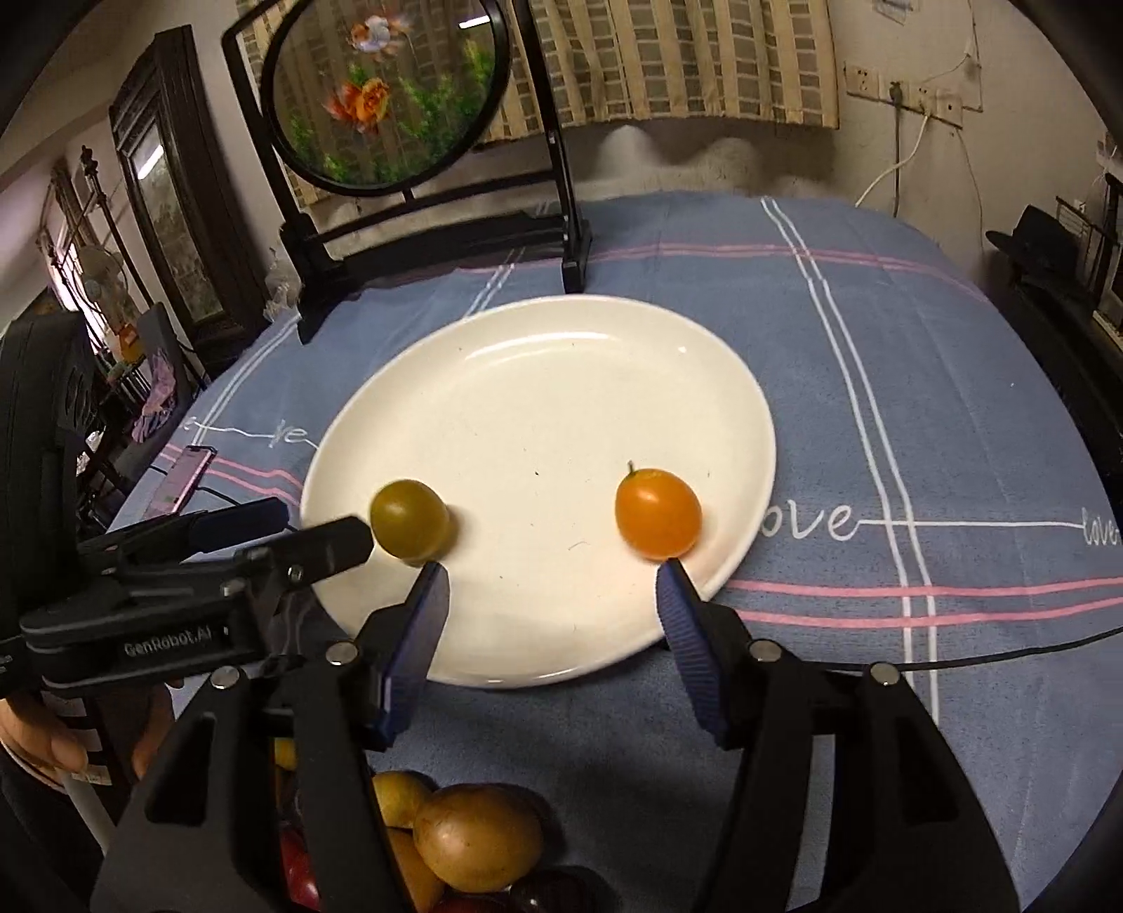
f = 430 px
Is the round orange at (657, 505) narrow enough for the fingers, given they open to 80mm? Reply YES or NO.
YES.
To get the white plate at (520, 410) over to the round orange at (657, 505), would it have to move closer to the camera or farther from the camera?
closer
